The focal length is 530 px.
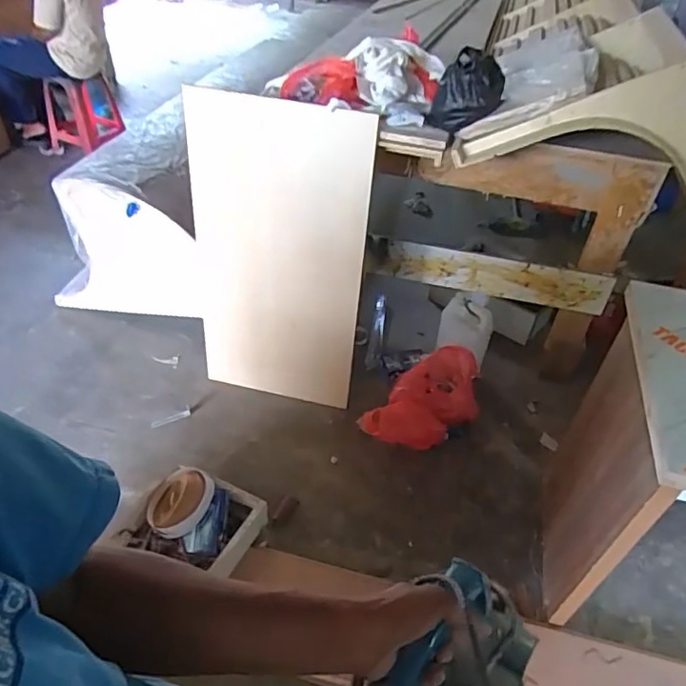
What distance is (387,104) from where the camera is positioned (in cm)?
160.1

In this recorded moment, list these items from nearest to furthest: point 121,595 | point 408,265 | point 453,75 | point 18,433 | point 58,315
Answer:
point 18,433, point 121,595, point 453,75, point 408,265, point 58,315

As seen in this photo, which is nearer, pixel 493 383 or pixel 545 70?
pixel 545 70

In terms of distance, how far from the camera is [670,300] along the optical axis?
1284 millimetres

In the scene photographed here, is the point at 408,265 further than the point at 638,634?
Yes

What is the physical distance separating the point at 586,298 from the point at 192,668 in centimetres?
185.4

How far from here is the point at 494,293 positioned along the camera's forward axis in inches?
80.38

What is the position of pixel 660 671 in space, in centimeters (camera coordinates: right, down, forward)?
(81.0, 83.7, 124.5)

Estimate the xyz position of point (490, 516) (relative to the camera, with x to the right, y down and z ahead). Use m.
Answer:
(0.481, 0.572, 1.666)

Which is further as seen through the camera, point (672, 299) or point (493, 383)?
point (493, 383)

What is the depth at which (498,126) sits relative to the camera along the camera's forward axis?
149.9 cm

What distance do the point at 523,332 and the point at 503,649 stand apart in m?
1.948

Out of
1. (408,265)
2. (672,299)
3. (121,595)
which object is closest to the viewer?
(121,595)

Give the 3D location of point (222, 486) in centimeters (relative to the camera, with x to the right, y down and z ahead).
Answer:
(-34.9, 42.4, 151.9)

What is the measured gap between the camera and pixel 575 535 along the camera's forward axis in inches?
53.55

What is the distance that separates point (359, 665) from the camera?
0.396 meters

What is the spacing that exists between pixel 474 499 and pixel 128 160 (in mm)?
1855

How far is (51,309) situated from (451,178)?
1.845m

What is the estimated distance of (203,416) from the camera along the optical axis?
1972 mm

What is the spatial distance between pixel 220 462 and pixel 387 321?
1.010m

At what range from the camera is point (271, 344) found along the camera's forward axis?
2.268m

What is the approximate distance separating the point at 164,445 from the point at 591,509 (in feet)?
4.619

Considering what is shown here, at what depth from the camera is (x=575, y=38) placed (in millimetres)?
1769
